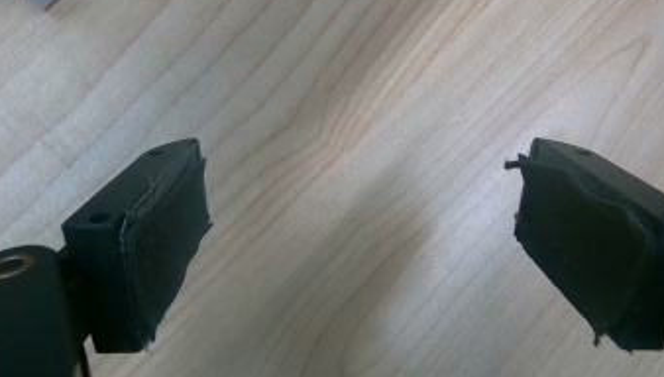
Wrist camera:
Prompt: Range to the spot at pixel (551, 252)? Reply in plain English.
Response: The spot at pixel (551, 252) appears at a camera distance of 8.8 centimeters.

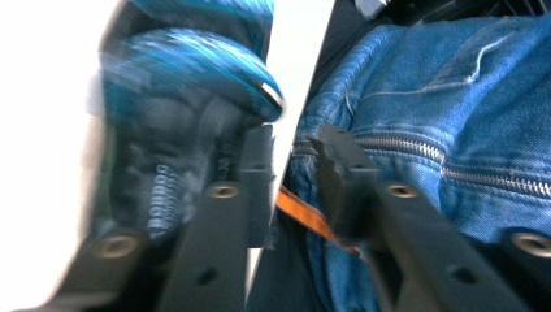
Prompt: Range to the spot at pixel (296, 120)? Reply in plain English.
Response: The spot at pixel (296, 120) appears at a camera distance of 20.8 centimeters.

